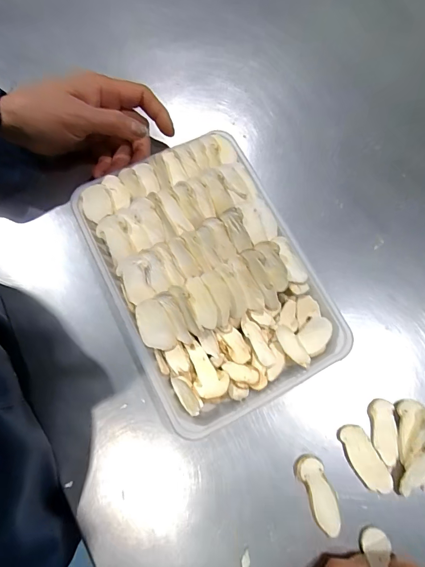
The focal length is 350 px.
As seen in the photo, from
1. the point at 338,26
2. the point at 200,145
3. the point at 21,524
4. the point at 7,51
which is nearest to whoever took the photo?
the point at 21,524

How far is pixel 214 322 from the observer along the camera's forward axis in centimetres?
28.1

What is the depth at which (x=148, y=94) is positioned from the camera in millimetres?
314

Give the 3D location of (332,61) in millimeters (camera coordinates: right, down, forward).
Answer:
(236, -436, 677)

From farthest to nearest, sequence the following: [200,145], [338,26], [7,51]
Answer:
[338,26] > [7,51] > [200,145]

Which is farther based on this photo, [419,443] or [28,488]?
[419,443]

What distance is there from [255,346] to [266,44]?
587 millimetres

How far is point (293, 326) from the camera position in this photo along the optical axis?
0.953ft

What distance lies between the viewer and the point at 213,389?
274 mm

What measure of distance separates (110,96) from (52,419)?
11.09 inches

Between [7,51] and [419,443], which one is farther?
[7,51]

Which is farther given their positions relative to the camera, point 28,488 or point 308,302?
point 308,302

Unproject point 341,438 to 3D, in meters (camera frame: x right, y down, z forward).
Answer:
(0.105, 0.126, 0.282)

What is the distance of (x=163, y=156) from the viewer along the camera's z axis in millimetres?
311

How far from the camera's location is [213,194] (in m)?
0.306

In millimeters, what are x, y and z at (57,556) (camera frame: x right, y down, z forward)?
(-109, 191, 242)

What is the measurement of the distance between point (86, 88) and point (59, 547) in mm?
355

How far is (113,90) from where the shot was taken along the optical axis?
0.300m

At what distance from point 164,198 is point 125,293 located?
90 millimetres

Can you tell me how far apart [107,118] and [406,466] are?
0.368m

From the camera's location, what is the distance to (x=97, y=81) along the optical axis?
29.4 cm

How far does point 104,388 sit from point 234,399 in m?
0.110

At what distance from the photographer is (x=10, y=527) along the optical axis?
193 millimetres
